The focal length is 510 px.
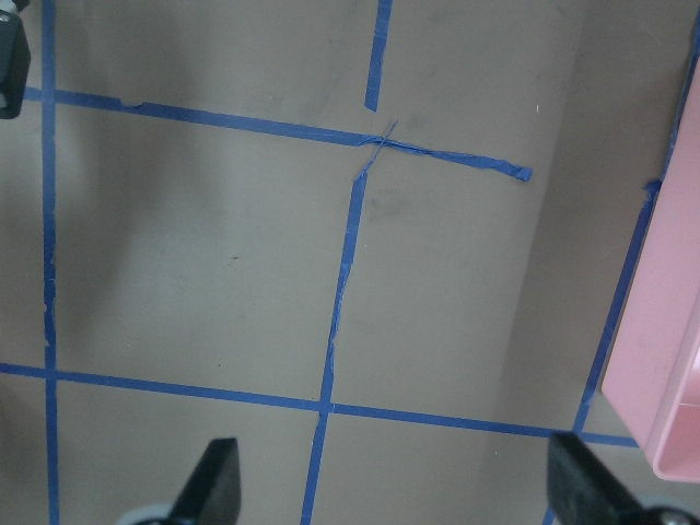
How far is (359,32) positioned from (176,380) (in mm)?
324

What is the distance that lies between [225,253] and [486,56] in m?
0.254

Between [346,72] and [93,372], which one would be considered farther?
[93,372]

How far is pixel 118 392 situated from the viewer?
44.9 centimetres

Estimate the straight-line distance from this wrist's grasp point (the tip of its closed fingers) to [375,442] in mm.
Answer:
325

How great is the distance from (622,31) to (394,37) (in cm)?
17.1

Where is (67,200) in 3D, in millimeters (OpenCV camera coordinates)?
(-226, -51, 403)

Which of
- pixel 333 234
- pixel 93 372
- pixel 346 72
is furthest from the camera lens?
pixel 93 372

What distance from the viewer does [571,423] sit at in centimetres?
46.7

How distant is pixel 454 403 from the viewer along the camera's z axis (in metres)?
0.459

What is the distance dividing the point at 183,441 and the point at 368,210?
0.270 m

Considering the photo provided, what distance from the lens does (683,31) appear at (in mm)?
378

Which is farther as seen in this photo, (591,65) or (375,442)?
(375,442)

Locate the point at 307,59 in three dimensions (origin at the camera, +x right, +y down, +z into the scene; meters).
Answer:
(-0.032, -0.153, 0.378)

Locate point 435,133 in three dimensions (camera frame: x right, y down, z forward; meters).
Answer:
(0.066, -0.101, 0.395)

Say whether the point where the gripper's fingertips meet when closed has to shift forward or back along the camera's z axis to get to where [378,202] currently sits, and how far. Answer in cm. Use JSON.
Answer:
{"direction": "forward", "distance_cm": 24.8}

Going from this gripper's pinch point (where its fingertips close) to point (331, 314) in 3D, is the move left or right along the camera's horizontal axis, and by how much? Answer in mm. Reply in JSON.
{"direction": "left", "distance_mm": 29}

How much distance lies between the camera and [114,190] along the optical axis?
1.318 feet

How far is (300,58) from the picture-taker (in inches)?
14.88

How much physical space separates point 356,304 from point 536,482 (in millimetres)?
251

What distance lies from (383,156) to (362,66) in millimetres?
69

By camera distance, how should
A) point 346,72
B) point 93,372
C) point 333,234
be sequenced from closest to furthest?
point 346,72, point 333,234, point 93,372

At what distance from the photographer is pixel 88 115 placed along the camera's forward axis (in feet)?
1.266

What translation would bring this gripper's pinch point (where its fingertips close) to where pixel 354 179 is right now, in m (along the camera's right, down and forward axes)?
(-0.009, -0.125, 0.242)

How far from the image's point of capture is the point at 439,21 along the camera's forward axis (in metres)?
0.373

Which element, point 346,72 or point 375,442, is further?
point 375,442

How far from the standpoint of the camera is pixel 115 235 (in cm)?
41.2
